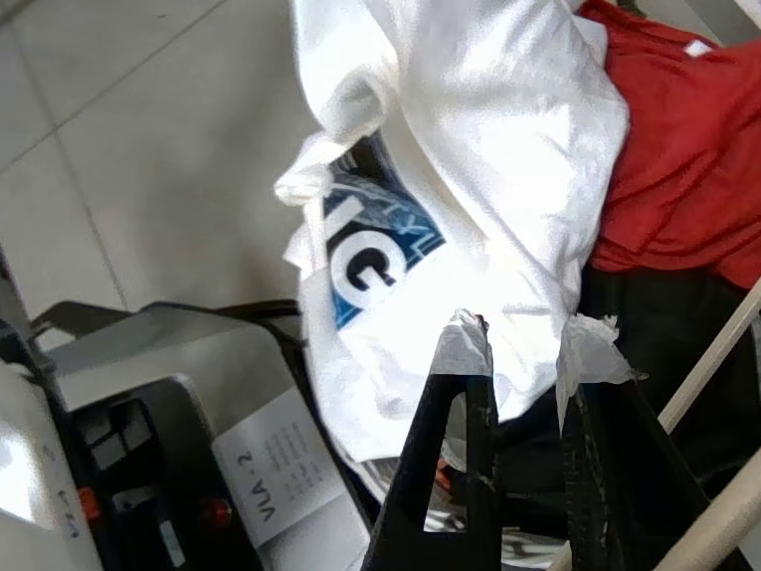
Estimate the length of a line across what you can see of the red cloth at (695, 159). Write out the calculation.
True size ≈ 13.6 cm
Edges: (683, 267), (710, 42)
Apparent size = √((710 − 683)² + (267 − 42)²) = 227 px
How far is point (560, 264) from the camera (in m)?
0.367
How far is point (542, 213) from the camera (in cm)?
36.0
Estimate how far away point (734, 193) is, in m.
0.368
